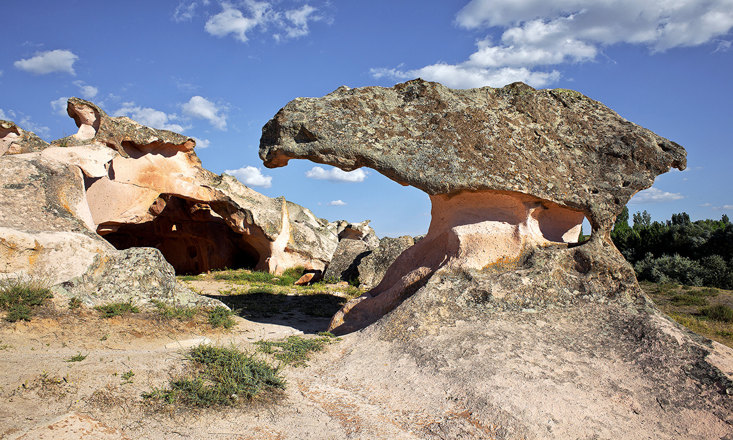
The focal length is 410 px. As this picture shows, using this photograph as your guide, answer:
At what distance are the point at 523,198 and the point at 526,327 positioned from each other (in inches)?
59.5

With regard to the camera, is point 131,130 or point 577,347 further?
point 131,130

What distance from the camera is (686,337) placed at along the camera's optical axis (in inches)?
139

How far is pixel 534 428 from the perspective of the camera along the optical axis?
2.72 meters

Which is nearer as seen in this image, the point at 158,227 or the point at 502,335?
the point at 502,335

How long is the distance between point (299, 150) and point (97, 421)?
3.09 m

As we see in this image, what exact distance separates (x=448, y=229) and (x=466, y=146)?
43.7 inches

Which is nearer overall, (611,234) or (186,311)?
(186,311)

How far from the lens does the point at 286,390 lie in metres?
3.27

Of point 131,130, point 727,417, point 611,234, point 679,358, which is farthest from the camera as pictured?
point 611,234

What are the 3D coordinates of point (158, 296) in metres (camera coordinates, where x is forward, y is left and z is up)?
(5.05, 2.54, -0.93)

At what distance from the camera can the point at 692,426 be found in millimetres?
2777

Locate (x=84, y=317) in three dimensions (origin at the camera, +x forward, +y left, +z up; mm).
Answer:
(4258, 2897, -999)

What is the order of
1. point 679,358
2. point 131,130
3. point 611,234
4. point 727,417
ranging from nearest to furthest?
point 727,417, point 679,358, point 131,130, point 611,234

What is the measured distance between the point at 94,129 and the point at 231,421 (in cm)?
871

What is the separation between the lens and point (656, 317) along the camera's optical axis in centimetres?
383

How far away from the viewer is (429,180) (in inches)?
178

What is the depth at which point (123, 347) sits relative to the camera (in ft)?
12.9

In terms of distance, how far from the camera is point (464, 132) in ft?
15.7

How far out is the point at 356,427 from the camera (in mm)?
2770

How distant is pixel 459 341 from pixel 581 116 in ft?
10.9

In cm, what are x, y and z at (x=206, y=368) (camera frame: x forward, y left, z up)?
(330, 127, -119)

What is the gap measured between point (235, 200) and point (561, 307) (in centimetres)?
934
